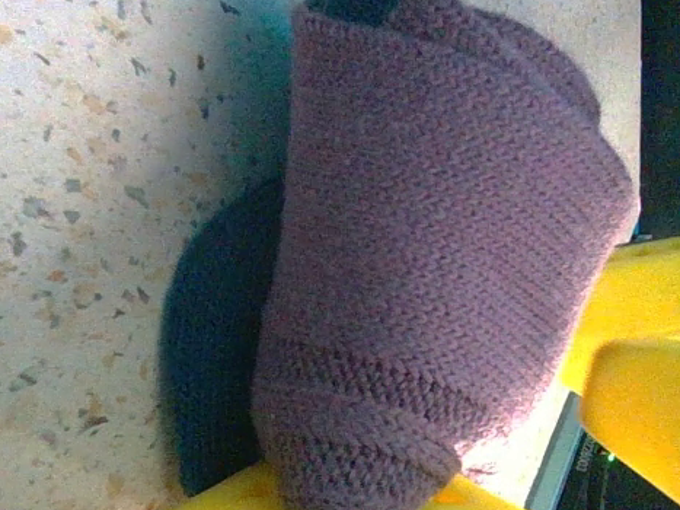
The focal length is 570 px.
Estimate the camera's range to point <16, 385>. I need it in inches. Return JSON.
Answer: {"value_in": 2.7}
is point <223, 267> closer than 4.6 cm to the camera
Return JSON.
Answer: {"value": false}
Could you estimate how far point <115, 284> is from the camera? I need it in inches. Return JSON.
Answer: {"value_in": 3.2}
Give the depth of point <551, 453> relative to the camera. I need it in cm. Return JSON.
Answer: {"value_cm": 29.5}
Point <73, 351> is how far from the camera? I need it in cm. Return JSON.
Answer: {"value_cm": 7.5}
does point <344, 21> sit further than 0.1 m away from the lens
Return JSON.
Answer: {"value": false}
